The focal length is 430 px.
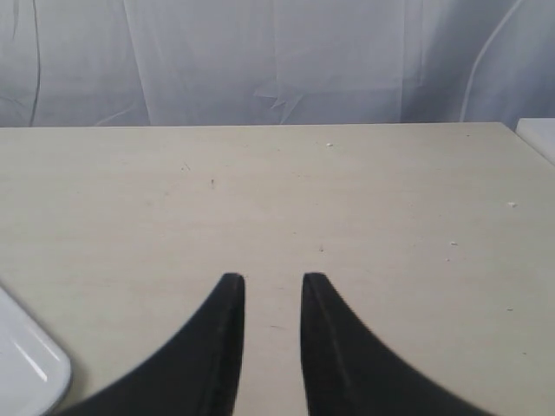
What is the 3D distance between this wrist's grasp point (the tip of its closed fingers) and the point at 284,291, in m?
0.256

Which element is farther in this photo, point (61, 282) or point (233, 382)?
point (61, 282)

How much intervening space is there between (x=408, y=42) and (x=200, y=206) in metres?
0.473

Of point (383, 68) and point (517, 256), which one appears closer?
point (517, 256)

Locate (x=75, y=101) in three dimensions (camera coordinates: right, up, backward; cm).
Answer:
(-38.6, 17.3, -82.7)

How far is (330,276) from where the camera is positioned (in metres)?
0.386

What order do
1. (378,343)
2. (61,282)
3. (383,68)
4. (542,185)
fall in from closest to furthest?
(378,343), (61,282), (542,185), (383,68)

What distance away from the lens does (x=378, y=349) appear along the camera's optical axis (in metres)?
0.081

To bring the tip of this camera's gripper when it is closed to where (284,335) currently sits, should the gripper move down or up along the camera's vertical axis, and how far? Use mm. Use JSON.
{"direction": "down", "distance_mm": 79}

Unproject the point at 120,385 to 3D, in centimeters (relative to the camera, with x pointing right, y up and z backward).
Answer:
(-2.4, -3.0, -6.6)

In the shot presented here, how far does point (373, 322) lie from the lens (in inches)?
13.45

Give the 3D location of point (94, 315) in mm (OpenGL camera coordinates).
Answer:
(-146, -99, -347)

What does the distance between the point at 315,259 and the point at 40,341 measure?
0.764ft

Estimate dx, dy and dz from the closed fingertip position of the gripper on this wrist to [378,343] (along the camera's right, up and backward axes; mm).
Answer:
(20, 2, 37)

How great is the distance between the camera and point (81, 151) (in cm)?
60.5

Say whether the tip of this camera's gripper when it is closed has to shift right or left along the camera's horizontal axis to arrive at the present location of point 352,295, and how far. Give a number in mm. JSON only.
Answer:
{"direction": "right", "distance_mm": 66}

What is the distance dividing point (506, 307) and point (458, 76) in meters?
0.512

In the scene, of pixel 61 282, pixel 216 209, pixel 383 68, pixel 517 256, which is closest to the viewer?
pixel 61 282

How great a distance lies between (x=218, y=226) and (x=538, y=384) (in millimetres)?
302

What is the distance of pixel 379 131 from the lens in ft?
2.186

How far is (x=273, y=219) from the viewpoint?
0.462m

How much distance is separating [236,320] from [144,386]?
32 millimetres

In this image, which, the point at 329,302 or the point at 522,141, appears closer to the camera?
the point at 329,302

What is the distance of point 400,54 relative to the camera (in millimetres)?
733

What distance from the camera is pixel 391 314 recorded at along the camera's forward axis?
349 millimetres

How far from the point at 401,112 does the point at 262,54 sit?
276 millimetres

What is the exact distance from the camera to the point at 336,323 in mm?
89
